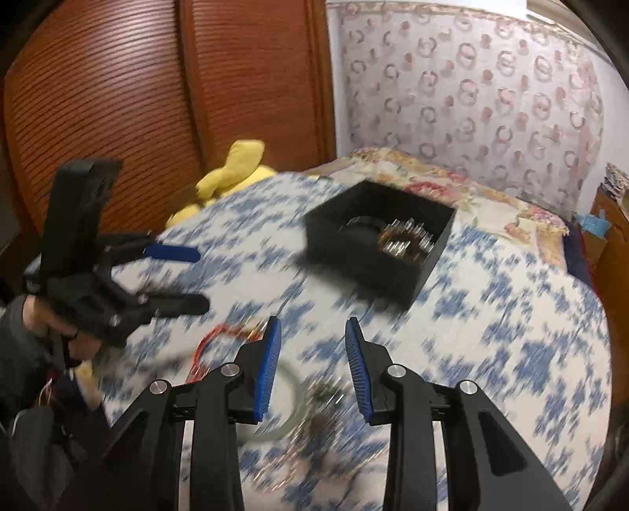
[request] At what distance from the camera does the surface at (295, 121) appear (cm)? Roughly is fine. Don't use digits.
[reply] one hundred six centimetres
[request] At what distance from the camera does the surface at (194, 365) appear (cm)? Roughly is fine. Don't use digits.
[reply] eighteen centimetres
[request] What is the distance between the camera and the surface at (427, 285) (cm)? Roughly is fine. Don't use digits.
[reply] twenty-three centimetres
[request] Which is further off, the surface at (313, 315) or the surface at (115, 227)?
[reply] the surface at (115, 227)
